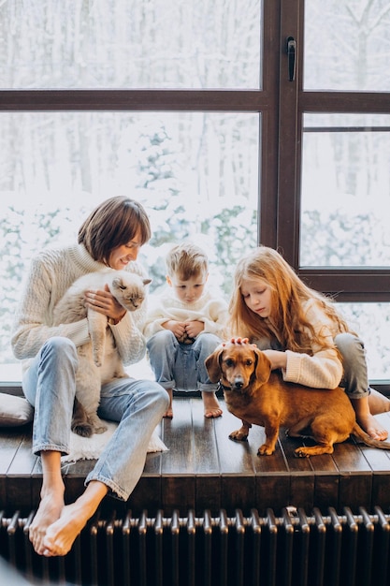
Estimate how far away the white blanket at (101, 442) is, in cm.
219.5
